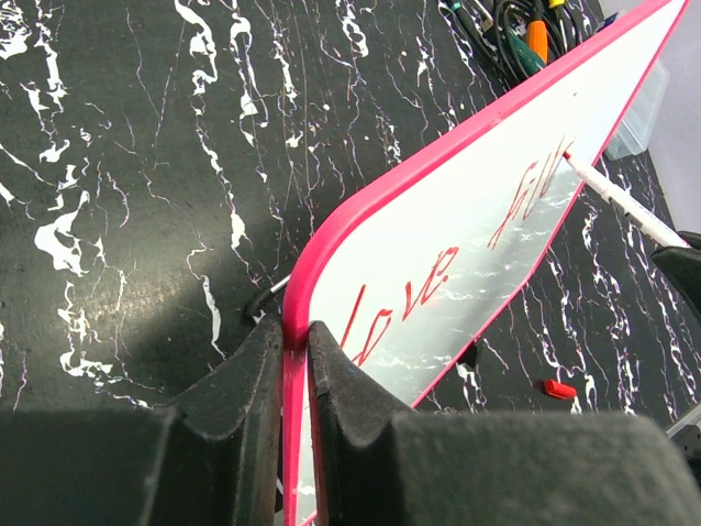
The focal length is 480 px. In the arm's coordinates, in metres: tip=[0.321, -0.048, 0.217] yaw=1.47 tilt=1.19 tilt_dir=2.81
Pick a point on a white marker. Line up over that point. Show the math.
White marker: pixel (609, 189)
Going straight down, the gripper lands at: (150, 360)
Error right in the image ≈ 0.208 m
Error up in the image ≈ 0.092 m
Image right, in the arm's axes = (cos(yaw), sin(yaw)) = (cos(1.47), sin(1.47)) = (0.101, 0.995)
Image up, in the arm's axes = (-sin(yaw), cos(yaw)) = (-0.995, 0.101)
Move = error right · image right + error up · image up = 0.208 · (0.101, 0.995) + 0.092 · (-0.995, 0.101) = (-0.071, 0.216) m
Goal = tip + move = (0.321, -0.048) + (-0.071, 0.216) = (0.250, 0.168) m
Length of the move = √((-0.071)² + 0.216²) = 0.227 m
Already lined up (within 0.02 m)? 0.227 ≥ 0.02, so no
